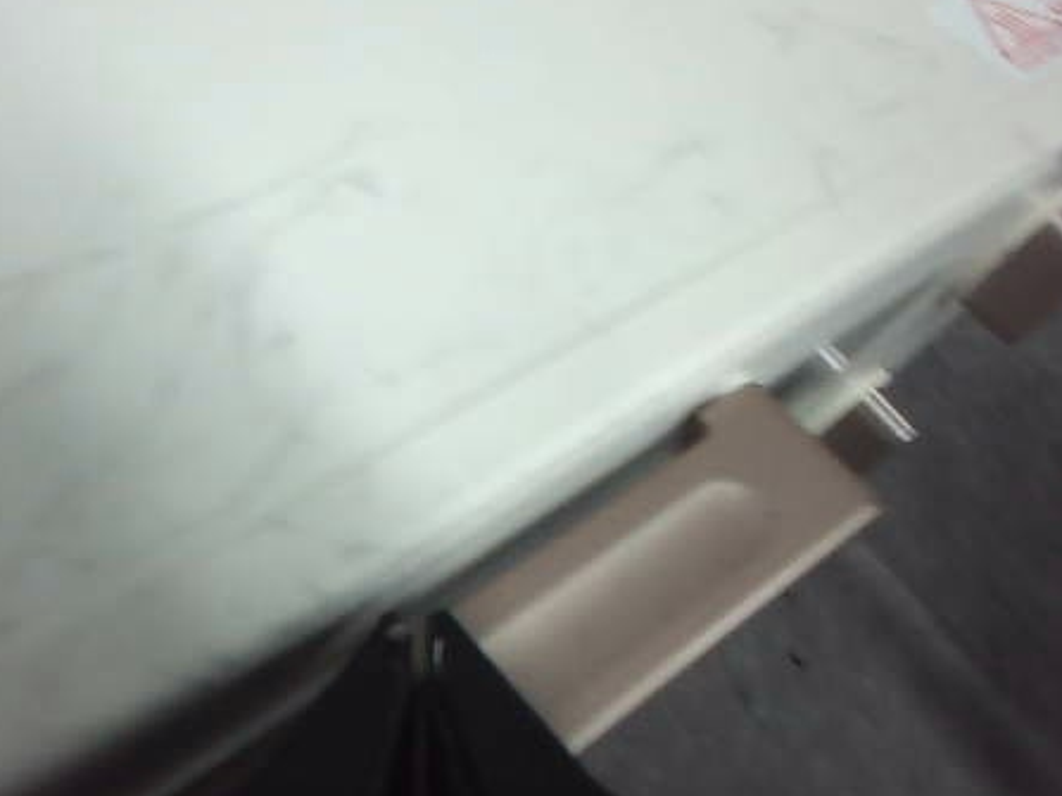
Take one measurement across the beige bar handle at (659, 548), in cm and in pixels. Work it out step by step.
Physical size ≈ 2.3 cm
Edge pixels: (616, 495), (726, 632)
Apparent size = √((726 - 616)² + (632 - 495)²) = 176 px
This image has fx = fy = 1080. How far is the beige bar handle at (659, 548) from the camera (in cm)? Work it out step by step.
Distance = focal length · physical size / apparent size = 1080 · 2.3 / 176 = 14.1 cm
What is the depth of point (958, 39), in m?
0.190
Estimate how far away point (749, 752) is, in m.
0.337
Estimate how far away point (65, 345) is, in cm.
12.8
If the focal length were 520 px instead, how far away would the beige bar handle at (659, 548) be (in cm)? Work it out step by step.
Distance = focal length · physical size / apparent size = 520 · 2.3 / 176 = 6.8 cm
